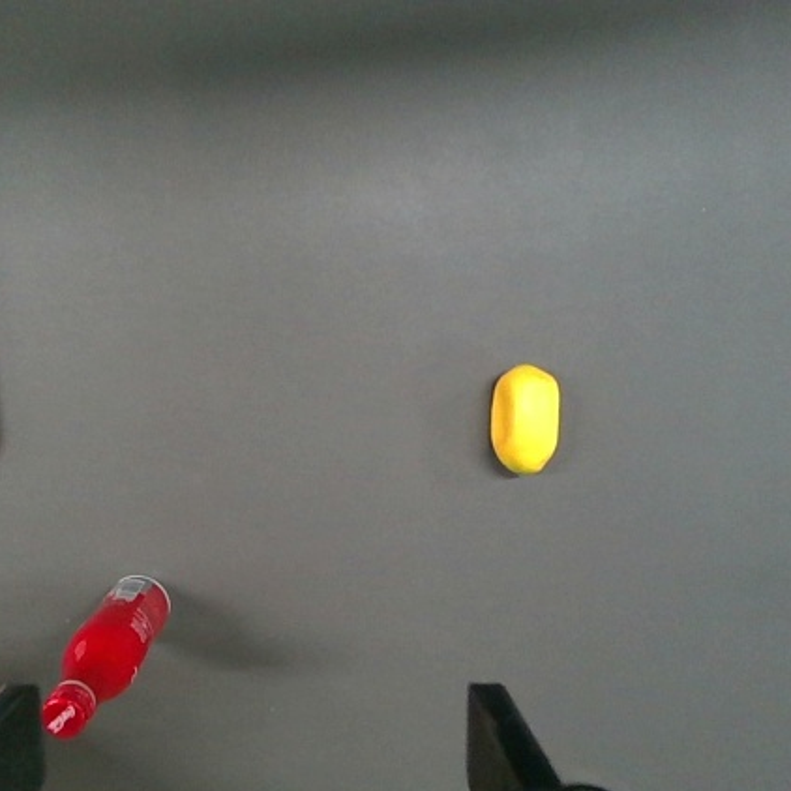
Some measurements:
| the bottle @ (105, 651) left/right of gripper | left |
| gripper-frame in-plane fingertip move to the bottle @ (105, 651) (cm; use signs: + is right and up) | [-12, -13] |
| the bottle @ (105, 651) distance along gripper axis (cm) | 32 |
